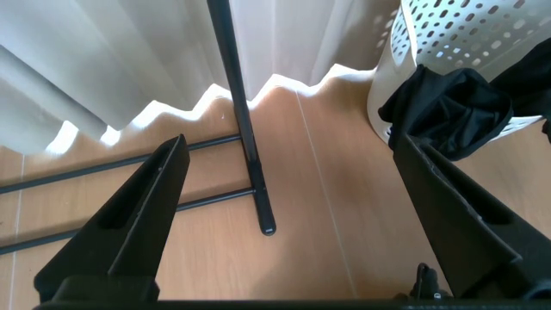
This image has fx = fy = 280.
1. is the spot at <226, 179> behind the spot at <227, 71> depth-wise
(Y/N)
Y
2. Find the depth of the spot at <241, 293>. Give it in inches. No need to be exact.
28 inches
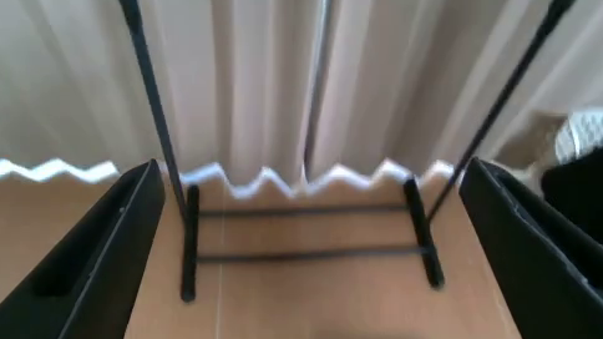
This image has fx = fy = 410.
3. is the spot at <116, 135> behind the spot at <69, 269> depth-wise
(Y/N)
Y
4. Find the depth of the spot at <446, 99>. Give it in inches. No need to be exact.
48 inches
